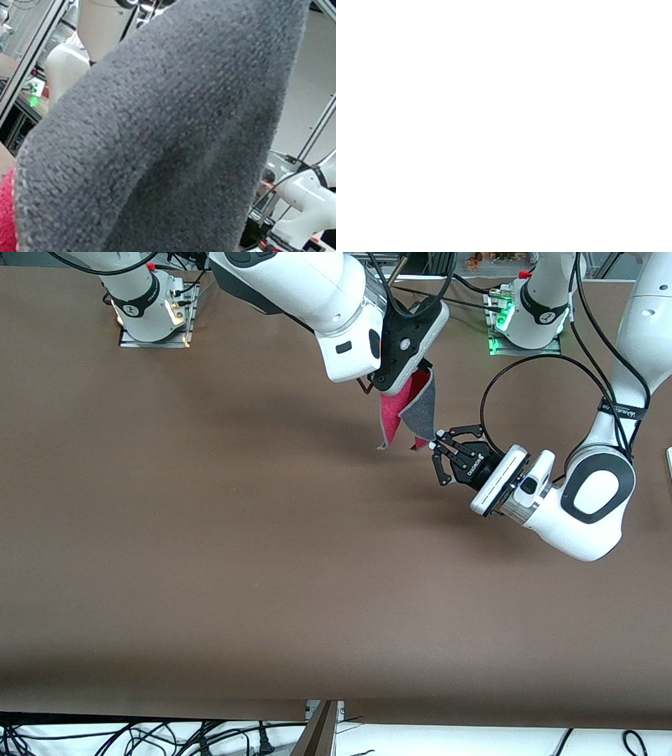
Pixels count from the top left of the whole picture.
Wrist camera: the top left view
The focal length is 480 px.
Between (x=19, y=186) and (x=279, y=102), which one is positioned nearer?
(x=19, y=186)

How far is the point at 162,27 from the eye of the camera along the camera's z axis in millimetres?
161

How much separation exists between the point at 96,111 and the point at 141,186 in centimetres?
3.0

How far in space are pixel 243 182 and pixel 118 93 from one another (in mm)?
62

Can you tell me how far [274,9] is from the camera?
0.550 feet

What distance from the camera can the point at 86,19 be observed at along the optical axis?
0.750 metres

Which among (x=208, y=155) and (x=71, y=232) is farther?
(x=208, y=155)

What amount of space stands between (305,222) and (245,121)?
5.556 ft

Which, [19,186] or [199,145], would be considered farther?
[199,145]

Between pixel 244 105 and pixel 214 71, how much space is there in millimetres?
19

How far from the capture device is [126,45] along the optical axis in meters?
0.161

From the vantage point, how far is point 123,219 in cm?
15.9

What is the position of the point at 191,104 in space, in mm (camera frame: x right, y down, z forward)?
(7, -7, 153)

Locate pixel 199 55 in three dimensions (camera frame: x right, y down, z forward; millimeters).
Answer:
(9, -22, 154)

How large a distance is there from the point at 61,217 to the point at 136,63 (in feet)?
0.175

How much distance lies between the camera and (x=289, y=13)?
0.171 metres

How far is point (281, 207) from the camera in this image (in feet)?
6.427

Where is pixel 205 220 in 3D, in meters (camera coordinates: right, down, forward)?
(0.013, 0.034, 0.177)

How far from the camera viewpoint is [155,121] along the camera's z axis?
147mm

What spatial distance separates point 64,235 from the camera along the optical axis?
5.16 inches
